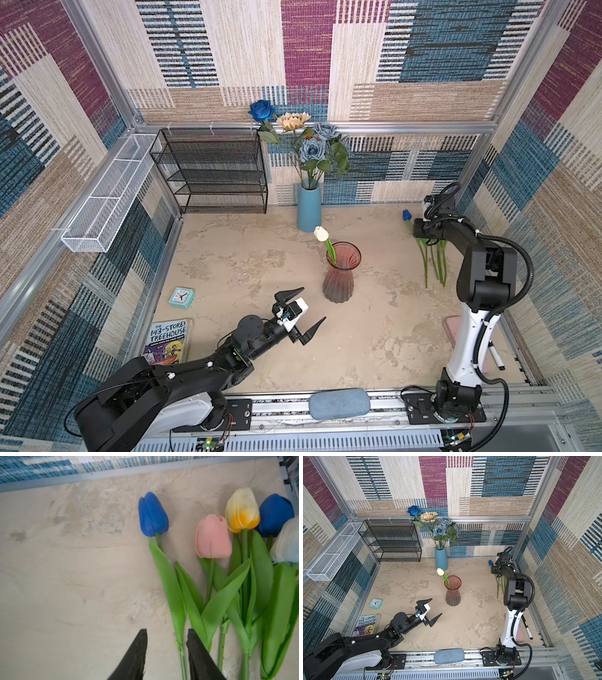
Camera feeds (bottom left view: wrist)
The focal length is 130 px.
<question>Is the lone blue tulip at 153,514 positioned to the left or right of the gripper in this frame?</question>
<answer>left</answer>
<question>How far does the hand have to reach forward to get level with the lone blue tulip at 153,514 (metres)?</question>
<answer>0.084</answer>
